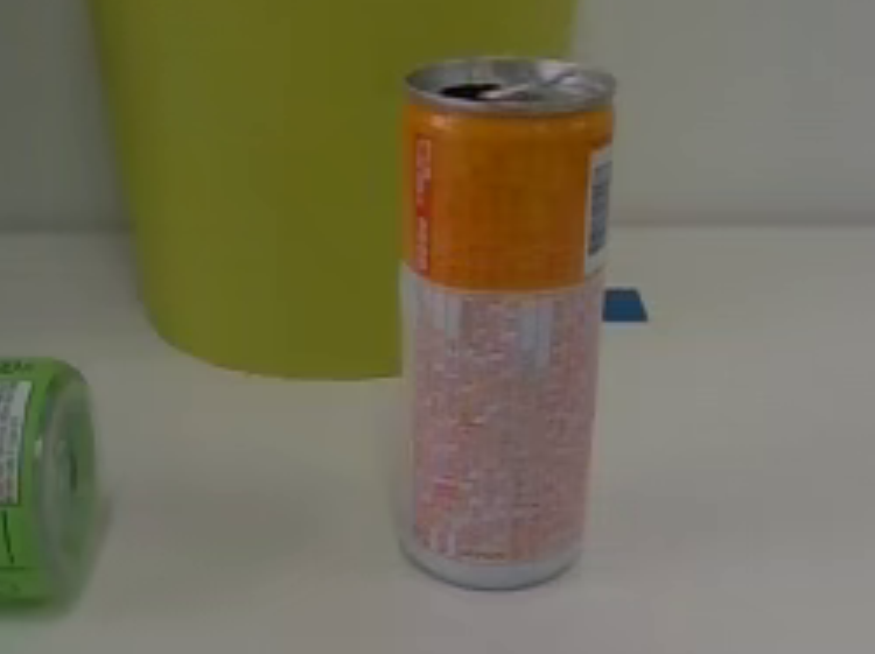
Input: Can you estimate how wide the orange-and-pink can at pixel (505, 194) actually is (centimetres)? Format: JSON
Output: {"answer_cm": 5.0}
